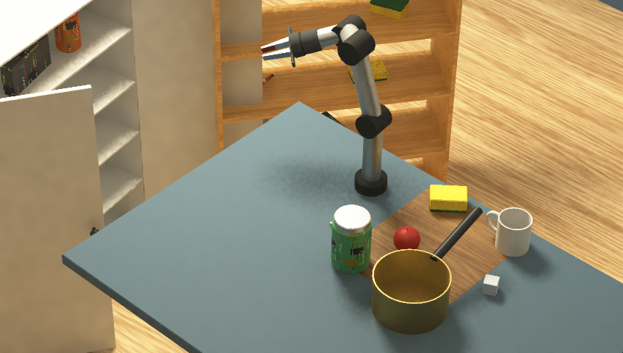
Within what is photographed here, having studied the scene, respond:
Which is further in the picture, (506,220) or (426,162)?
(426,162)

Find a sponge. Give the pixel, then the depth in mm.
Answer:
[448,198], 3661 mm

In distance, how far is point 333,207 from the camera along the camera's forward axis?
3692 mm

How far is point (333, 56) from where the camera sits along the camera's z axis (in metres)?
5.568

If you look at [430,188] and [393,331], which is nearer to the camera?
[393,331]

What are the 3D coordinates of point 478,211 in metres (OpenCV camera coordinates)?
(0.371, 0.077, 3.500)

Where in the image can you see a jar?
[351,239]

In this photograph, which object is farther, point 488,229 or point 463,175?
point 463,175

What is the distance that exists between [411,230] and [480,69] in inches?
81.24

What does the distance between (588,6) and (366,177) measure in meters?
2.390

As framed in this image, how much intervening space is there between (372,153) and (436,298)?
0.469m

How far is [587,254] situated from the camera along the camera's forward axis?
478.9 centimetres

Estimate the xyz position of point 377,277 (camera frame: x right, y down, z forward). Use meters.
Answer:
(0.143, 0.220, 3.432)

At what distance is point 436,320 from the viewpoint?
3.373 metres

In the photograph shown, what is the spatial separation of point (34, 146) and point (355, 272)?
0.947 metres

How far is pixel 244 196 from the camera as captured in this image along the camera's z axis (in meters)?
3.716

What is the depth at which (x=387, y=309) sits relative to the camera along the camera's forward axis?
3349mm

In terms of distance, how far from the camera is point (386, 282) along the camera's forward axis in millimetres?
3474

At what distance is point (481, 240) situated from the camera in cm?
360.7
